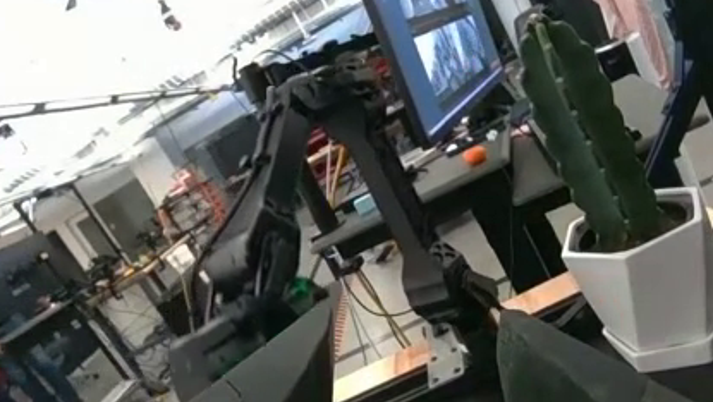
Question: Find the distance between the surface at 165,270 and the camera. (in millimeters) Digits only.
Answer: 4448

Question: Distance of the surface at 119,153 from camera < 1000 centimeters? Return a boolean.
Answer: true

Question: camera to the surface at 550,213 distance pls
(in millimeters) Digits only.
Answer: 1093

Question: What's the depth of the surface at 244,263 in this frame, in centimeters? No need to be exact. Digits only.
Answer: 45

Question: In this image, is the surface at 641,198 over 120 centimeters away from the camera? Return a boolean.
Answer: false

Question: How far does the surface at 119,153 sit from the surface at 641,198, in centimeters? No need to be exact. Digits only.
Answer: 488

